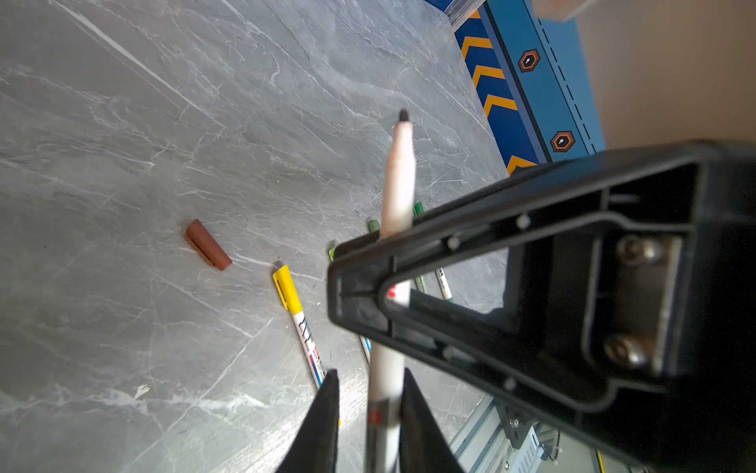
In a 180-degree rotated copy of this photo, is the gripper to the right of the yellow cap @ 282,276? No.
For the brown pen cap @ 201,240 to stay on its side of the gripper but get farther away, must it move right or left in the camera's view? Left.
Annotating this image, I draw a line starting at the yellow cap @ 282,276 and ending at the gripper. Does it head left or right? Right.
